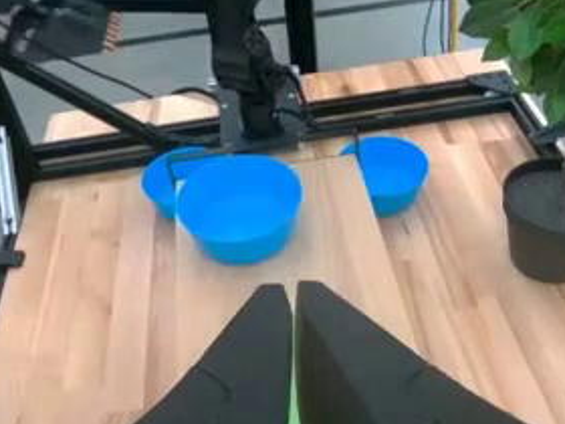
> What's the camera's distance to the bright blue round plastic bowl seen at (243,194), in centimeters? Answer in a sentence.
The bright blue round plastic bowl seen at (243,194) lies at roughly 64.4 cm from the camera.
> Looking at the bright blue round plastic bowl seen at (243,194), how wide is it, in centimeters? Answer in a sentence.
The width across the bright blue round plastic bowl seen at (243,194) works out to 11.1 cm.
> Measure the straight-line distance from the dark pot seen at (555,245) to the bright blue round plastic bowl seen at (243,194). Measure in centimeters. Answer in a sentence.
The vector from the dark pot seen at (555,245) to the bright blue round plastic bowl seen at (243,194) has a length of 32.6 cm.
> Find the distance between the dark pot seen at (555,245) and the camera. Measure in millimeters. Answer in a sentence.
Seen from the camera, the dark pot seen at (555,245) lies at a depth of 668 mm.
